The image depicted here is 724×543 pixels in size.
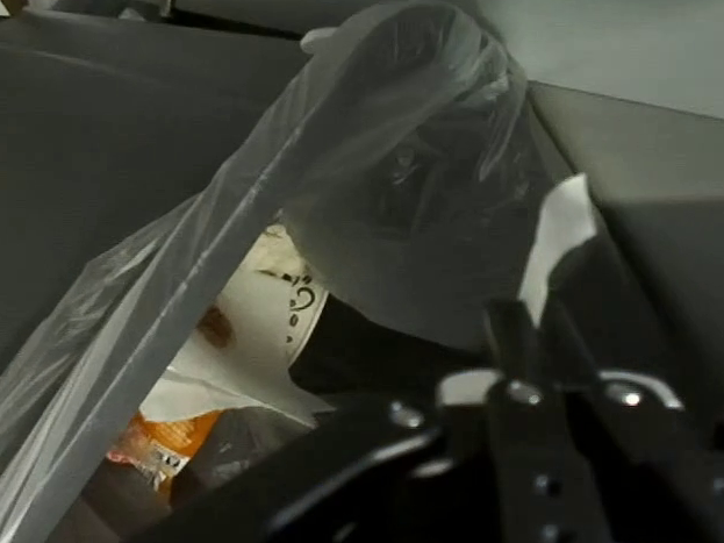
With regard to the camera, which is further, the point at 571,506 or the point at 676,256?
the point at 676,256

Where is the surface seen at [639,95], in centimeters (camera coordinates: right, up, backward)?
(11.1, 7.0, -34.0)

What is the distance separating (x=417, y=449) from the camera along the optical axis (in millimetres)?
118

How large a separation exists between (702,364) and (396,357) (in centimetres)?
19.7

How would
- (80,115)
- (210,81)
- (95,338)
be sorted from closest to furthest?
1. (95,338)
2. (210,81)
3. (80,115)

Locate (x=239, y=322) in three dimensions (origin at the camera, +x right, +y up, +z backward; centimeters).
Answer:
(-8.0, -3.3, -55.8)

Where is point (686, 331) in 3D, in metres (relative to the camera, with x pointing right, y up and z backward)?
(0.188, -0.035, -0.494)

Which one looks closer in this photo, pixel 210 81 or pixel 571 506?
pixel 571 506

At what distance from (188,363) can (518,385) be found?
350 mm

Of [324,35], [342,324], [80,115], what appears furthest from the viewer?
[342,324]

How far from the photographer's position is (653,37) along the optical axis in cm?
31.3

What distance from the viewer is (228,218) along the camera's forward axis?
30.9 centimetres

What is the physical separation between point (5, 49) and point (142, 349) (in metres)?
0.390

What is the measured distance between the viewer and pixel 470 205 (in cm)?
41.6

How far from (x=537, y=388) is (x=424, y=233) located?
31.0 cm

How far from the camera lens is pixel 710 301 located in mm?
452

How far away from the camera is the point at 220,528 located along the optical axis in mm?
98

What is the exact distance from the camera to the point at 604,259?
470 millimetres

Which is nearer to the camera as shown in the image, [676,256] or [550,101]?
[550,101]

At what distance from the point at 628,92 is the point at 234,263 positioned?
171 millimetres

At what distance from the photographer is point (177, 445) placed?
1.865ft

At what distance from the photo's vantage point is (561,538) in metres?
0.089

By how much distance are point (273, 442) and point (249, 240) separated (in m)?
0.321
